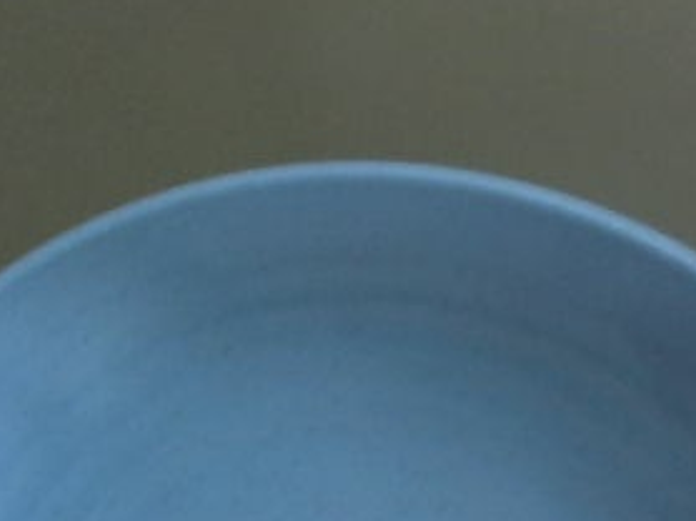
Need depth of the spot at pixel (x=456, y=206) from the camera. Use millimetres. 193
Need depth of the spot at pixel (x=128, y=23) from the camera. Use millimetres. 237
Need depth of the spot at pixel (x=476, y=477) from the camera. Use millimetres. 212
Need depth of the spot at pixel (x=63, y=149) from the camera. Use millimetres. 238
